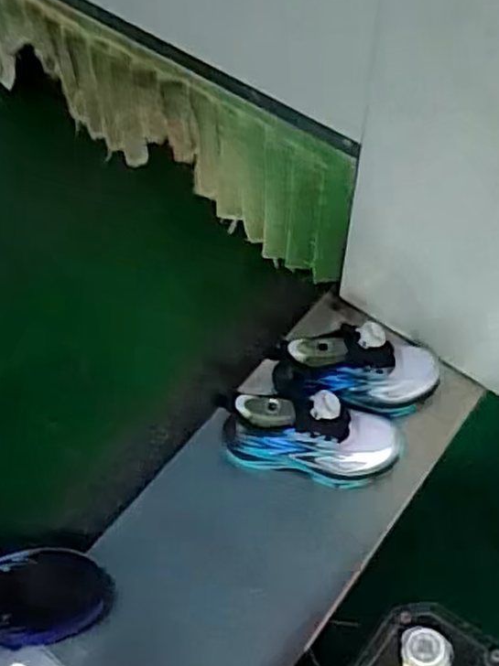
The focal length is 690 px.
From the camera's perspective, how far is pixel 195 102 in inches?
32.84

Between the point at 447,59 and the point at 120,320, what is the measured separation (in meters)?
0.694

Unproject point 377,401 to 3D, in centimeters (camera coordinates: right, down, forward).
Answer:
(14.8, 7.9, 79.2)

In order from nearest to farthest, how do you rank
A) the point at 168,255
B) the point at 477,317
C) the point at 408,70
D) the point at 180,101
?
1. the point at 408,70
2. the point at 477,317
3. the point at 180,101
4. the point at 168,255

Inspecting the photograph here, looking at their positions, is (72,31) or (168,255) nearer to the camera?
(72,31)

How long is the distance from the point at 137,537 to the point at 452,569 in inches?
20.45

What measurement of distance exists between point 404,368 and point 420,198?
0.195m

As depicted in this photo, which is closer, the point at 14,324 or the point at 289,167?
the point at 289,167

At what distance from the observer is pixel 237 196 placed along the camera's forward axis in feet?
2.951

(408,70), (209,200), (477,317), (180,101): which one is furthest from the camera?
(209,200)

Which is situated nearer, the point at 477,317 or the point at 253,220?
the point at 477,317

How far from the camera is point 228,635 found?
697 mm

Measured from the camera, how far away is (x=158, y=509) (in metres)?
0.752

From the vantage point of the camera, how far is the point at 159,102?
87.8cm

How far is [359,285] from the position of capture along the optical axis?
84.4 centimetres

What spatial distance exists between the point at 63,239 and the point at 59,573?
1.898 ft

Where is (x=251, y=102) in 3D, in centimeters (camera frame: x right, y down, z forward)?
(0.2, -25.6, 76.3)

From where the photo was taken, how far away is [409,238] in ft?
2.416

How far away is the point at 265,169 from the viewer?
82.4 centimetres

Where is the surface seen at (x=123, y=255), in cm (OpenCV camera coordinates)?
(-19.6, -12.1, 108.1)

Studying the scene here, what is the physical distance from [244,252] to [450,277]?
1.020 ft

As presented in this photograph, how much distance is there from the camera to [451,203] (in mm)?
660

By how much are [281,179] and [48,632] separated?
547mm
